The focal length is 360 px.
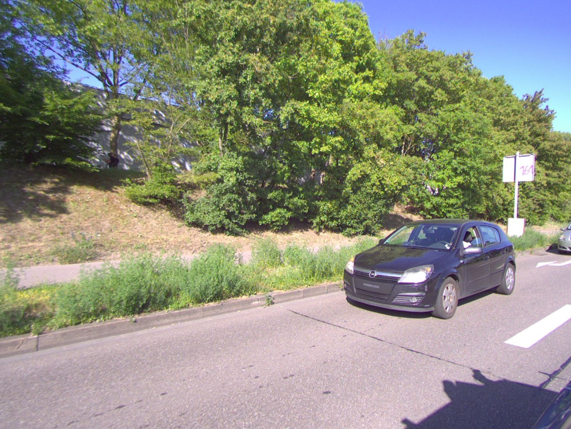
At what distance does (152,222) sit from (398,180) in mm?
9796

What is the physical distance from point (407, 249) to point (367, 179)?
8.77 meters

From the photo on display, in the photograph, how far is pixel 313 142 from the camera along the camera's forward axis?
36.6ft

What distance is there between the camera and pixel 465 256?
5729 millimetres

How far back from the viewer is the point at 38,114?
995 cm

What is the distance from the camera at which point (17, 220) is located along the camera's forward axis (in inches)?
352

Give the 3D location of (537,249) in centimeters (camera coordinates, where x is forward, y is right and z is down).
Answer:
(1521, 1079, 145)

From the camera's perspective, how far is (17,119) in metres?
9.85

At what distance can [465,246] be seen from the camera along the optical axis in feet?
21.4

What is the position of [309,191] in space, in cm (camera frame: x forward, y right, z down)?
(1312, 88, -82)

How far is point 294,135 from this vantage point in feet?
40.8

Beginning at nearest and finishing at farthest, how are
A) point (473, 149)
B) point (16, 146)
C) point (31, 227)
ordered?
point (31, 227) < point (16, 146) < point (473, 149)

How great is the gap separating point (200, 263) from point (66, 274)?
9.39ft

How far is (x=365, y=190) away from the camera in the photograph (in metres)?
14.5

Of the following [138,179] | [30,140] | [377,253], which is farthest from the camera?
[138,179]

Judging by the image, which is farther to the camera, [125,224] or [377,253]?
[125,224]

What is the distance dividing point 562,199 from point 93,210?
1762 inches

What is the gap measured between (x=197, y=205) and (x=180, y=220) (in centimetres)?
78

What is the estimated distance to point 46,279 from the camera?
245 inches

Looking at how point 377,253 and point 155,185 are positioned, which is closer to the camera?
point 377,253

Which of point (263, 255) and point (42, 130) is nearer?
point (263, 255)

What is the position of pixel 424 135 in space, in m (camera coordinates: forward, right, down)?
(20.07, 7.89, -4.26)

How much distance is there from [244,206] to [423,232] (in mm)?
6038
